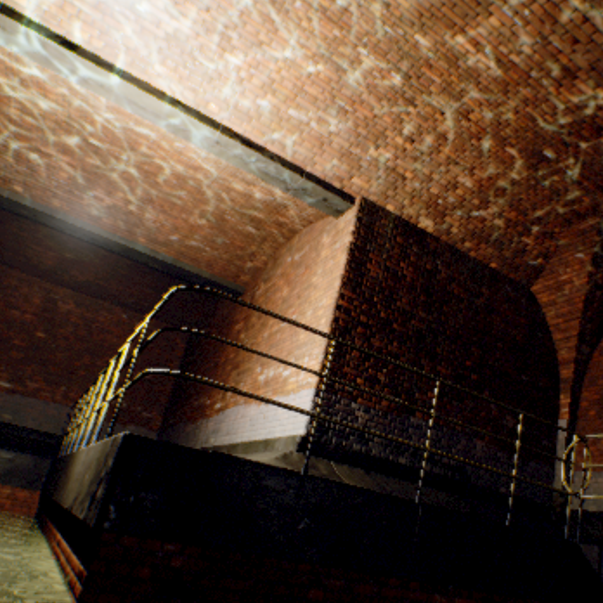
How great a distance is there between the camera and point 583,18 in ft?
16.9

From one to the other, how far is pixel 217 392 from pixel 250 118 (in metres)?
6.04

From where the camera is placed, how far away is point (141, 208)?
1145 centimetres

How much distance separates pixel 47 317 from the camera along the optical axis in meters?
16.0

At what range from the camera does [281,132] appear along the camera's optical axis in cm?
796

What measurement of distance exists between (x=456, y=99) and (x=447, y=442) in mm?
4786

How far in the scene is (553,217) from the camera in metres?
8.19

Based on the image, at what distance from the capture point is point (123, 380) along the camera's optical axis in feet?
53.3

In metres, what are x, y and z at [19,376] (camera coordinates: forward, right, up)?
(15.32, -6.91, -2.02)

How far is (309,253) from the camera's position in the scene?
385 inches

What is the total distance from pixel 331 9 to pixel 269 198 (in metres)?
3.83

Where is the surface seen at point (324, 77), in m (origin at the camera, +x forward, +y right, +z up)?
(7.13, 0.35, 2.67)

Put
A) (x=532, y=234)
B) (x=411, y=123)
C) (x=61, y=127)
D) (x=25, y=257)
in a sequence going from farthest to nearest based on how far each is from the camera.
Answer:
(x=25, y=257), (x=61, y=127), (x=532, y=234), (x=411, y=123)

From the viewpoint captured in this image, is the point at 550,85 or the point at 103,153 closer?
the point at 550,85

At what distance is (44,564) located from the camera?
5660 mm

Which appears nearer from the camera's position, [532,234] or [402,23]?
[402,23]

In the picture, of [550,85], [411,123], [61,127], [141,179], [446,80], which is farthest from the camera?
[141,179]

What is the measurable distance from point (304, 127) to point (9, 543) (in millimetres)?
10544

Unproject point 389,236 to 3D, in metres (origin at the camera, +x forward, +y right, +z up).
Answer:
(8.63, 1.40, 0.98)

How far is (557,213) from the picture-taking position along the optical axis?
8.09 m

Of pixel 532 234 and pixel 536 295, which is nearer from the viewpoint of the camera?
pixel 532 234

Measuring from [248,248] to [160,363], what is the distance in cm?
638

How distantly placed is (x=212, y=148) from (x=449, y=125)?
3296 mm
